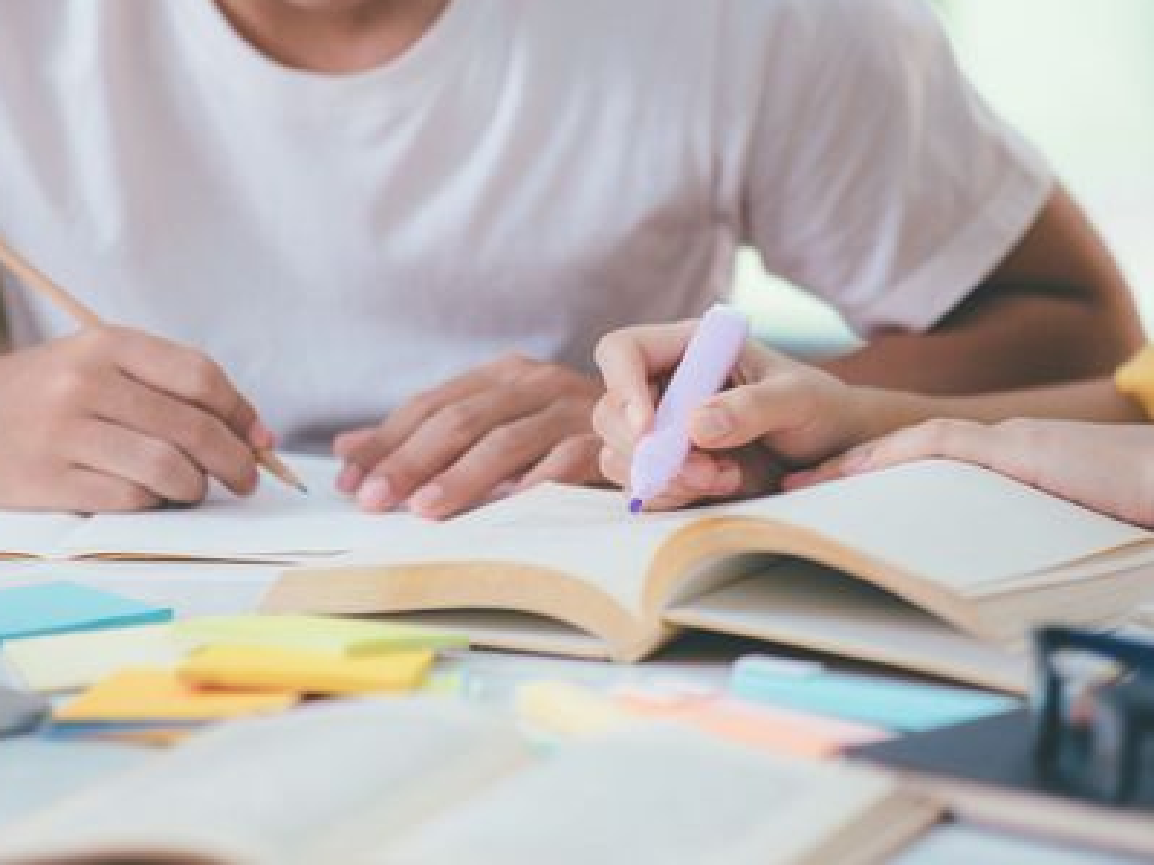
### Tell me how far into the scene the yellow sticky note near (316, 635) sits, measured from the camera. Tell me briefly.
Depth: 1.37 meters.

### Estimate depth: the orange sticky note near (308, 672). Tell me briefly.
Looks like 1.33 meters.

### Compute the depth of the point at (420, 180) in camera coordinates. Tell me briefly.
1.96 meters, roughly.

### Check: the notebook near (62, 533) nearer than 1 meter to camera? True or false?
False

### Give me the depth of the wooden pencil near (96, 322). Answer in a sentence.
The wooden pencil near (96, 322) sits about 1.75 meters away.

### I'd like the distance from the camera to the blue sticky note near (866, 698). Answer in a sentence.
It's 1.31 meters away.

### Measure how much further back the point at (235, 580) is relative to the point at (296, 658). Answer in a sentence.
My estimate is 0.21 meters.

